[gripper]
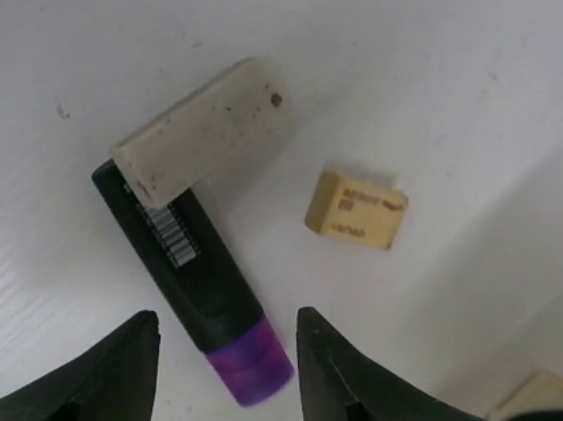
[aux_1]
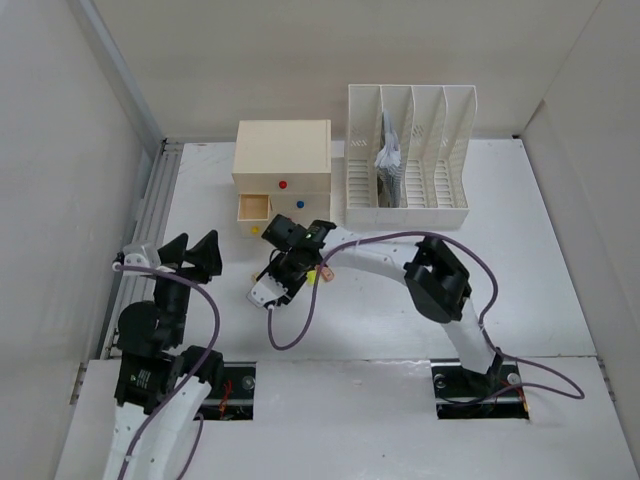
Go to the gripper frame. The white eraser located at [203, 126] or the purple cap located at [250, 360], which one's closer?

white eraser

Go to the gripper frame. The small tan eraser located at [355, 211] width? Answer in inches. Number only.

0.9

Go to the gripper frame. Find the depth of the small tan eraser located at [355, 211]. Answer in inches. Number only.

7.5

